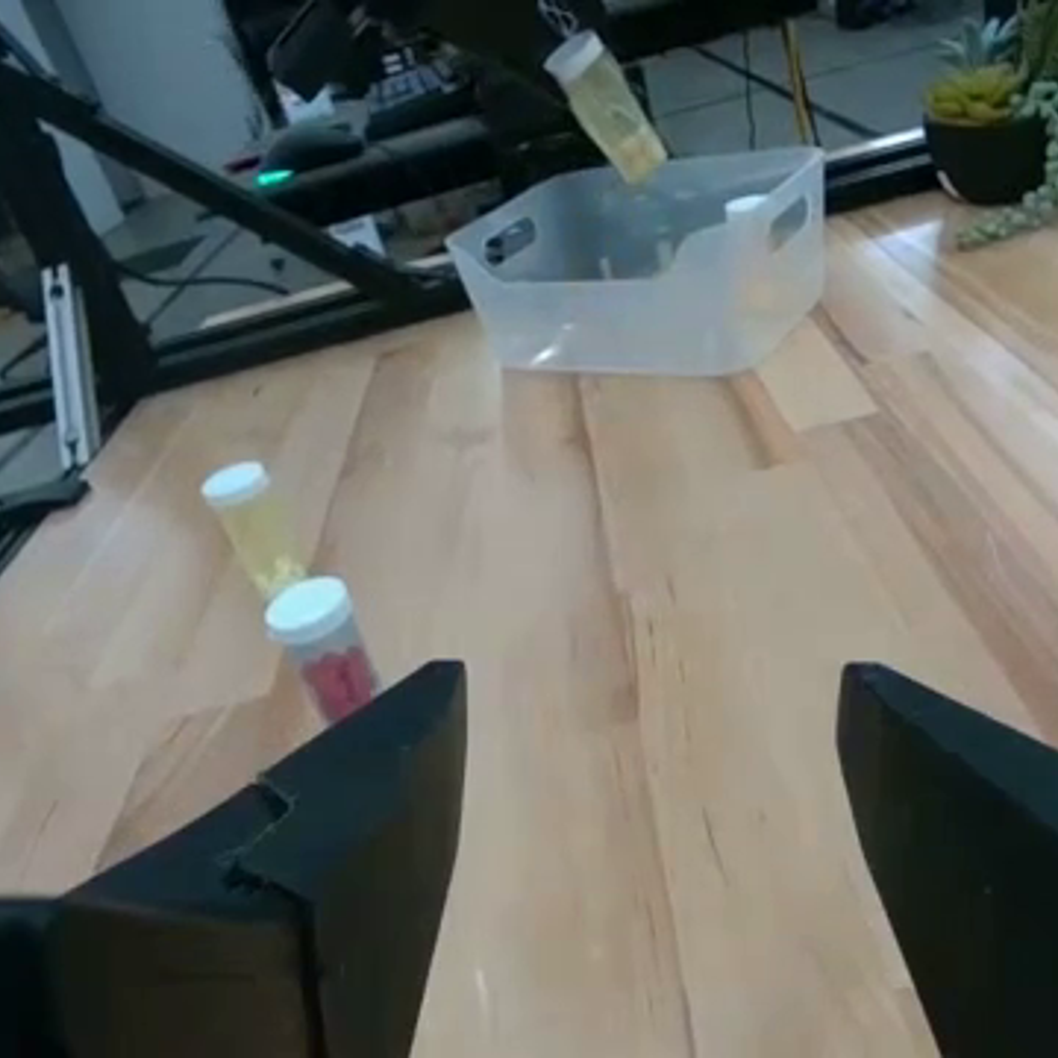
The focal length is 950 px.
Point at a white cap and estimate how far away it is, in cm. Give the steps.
Pixel: (310, 612)
Opposite edges: (270, 624), (348, 598)
Size in the image = sqrt((348 - 270)^2 + (624 - 598)^2) = 82 px
Real size ≈ 2.5 cm
Depth = focal length * real size / size in the image = 950 * 2.5 / 82 = 29.0 cm
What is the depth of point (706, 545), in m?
0.377
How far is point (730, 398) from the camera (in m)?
0.482
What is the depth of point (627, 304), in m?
0.508
